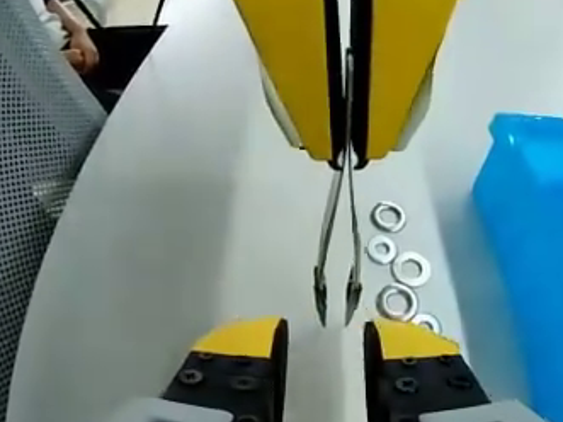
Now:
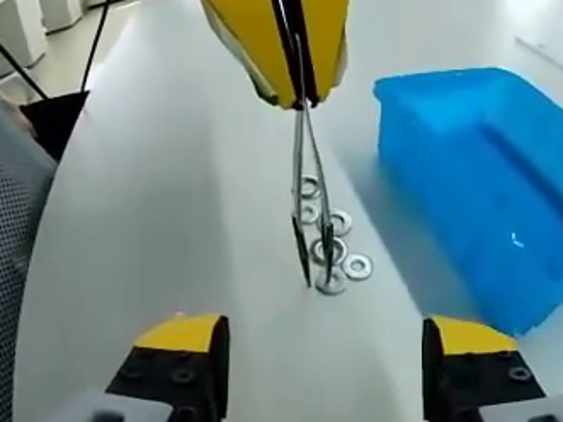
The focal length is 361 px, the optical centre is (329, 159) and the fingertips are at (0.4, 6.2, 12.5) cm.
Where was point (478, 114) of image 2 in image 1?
out of view
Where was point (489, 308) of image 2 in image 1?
[543, 408]
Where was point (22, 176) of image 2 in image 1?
[65, 122]
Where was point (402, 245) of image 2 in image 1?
[475, 315]
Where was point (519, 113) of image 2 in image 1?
out of view
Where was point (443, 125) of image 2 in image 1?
[546, 177]
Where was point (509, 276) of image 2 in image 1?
out of view
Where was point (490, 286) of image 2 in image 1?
[552, 386]
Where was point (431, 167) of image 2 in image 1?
[523, 228]
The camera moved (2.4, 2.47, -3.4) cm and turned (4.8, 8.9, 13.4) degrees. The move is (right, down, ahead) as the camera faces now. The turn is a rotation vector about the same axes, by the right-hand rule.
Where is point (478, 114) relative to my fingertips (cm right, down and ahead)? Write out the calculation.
Match in image 1: out of view, so can't triangulate
Depth ≈ 26.7 cm
Right of the camera ≈ 11.9 cm
Down from the camera ≈ -3.5 cm
From the fingertips = (right, down, depth) - fingertips = (11.9, -3.5, 26.7) - (0.4, 6.2, 12.5) = (11.5, -9.7, 14.2) cm
Between the fingers? no
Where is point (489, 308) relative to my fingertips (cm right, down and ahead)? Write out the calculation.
Match in image 1: (543, 408)
Lens distortion: too large to triangulate
Depth ≈ 14.9 cm
Right of the camera ≈ 7.6 cm
Down from the camera ≈ 7.1 cm
From the fingertips = (right, down, depth) - fingertips = (7.6, 7.1, 14.9) - (0.4, 6.2, 12.5) = (7.2, 0.9, 2.4) cm
Between the fingers? no
